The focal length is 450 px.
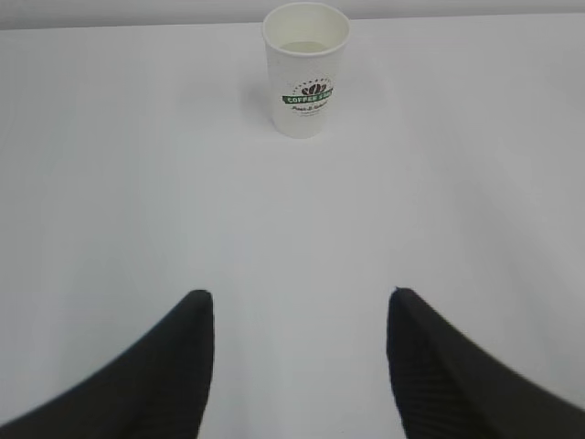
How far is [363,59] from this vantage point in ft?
1.978

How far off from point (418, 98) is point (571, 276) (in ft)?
0.871

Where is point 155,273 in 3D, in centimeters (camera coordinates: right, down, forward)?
(-11.8, 5.9, 39.0)

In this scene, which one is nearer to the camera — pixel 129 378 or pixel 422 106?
pixel 129 378

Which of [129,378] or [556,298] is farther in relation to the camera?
[556,298]

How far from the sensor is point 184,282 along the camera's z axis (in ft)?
1.269

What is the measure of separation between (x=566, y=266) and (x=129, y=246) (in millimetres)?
402

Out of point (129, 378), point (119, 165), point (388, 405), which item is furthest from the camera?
point (119, 165)

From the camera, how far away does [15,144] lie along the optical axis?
46.8 centimetres

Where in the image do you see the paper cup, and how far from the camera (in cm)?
(306,71), 42.7 cm

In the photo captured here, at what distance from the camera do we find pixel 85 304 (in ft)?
1.211

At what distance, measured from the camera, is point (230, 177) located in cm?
46.2

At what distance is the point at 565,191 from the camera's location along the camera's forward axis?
48.2cm

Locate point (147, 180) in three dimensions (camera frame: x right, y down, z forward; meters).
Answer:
(-0.145, -0.024, 0.452)

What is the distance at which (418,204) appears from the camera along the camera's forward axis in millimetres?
458

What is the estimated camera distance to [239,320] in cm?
36.9

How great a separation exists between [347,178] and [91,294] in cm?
26.5

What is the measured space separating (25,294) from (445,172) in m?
0.416
